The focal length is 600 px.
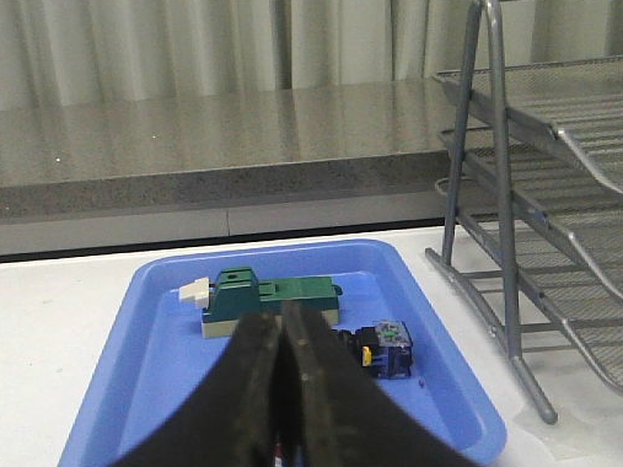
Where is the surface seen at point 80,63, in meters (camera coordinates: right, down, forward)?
(-0.470, -0.346, 1.199)

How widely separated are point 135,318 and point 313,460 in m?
0.478

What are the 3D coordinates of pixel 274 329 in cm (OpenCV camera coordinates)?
(-0.7, 1.7, 10.9)

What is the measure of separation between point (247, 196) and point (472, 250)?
10.42 inches

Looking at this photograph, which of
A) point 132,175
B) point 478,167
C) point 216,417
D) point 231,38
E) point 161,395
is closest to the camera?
point 216,417

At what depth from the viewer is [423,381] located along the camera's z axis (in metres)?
0.457

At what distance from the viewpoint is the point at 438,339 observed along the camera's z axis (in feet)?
1.505

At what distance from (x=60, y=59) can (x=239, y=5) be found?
14.69 inches

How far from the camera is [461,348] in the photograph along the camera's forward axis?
506mm

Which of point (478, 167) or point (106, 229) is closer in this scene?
point (478, 167)

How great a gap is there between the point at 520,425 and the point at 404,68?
0.945 meters

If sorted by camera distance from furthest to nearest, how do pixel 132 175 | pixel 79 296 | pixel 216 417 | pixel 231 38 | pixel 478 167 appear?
pixel 231 38, pixel 132 175, pixel 79 296, pixel 478 167, pixel 216 417

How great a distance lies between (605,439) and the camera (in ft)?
1.313

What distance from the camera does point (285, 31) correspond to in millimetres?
1211

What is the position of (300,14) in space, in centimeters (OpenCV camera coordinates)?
(-2.2, -43.4, 118.0)

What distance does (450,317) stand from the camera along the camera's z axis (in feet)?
1.802

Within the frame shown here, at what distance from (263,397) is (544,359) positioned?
1.452 feet

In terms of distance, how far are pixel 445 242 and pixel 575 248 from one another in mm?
245

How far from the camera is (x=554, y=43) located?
128.5cm

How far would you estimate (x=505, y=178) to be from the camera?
0.436 meters

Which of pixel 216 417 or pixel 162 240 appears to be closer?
pixel 216 417

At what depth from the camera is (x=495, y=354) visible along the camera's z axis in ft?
1.617

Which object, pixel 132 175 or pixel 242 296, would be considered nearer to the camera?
pixel 242 296
